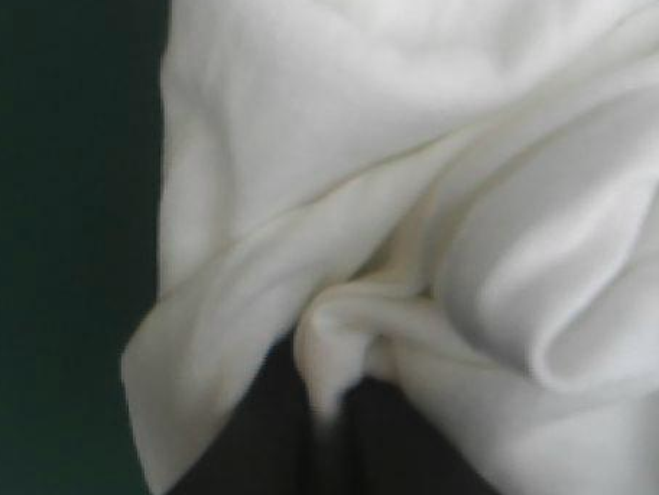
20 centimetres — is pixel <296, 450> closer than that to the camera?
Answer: yes
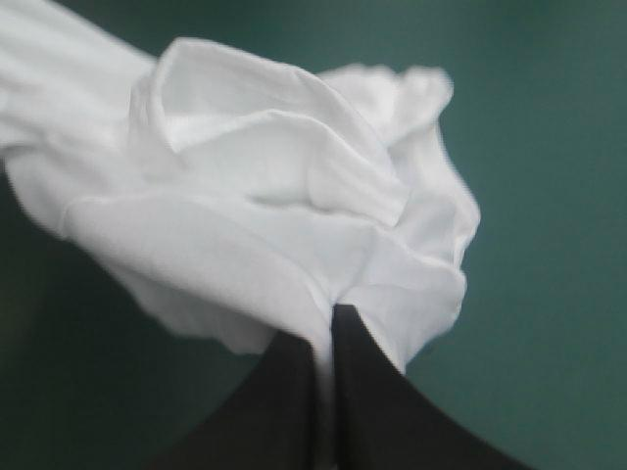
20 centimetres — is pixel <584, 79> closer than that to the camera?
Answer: no
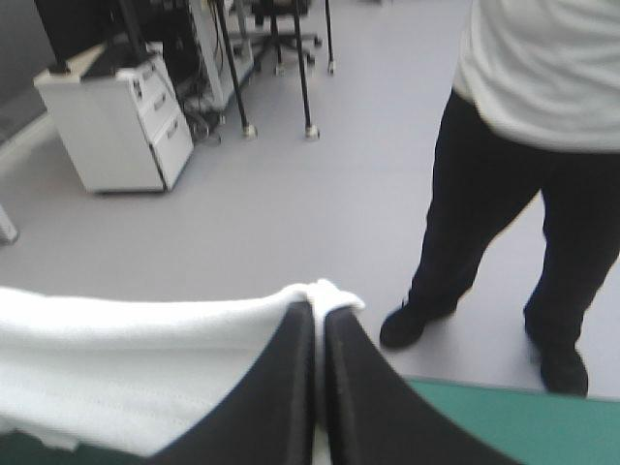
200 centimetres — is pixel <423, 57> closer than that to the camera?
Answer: no
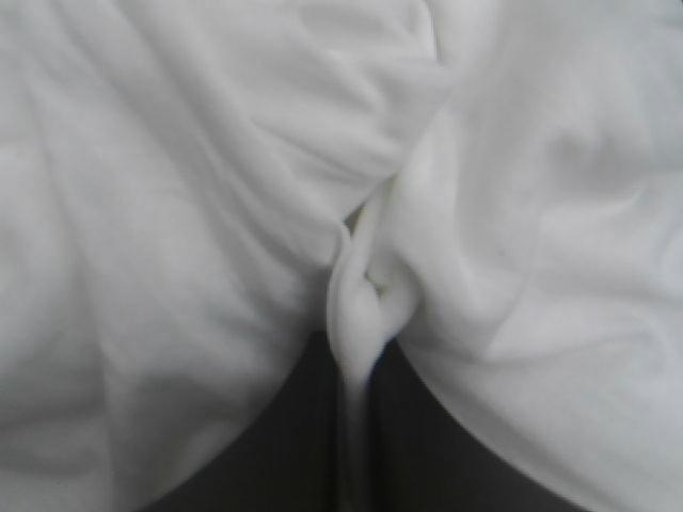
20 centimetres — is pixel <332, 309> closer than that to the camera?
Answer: yes
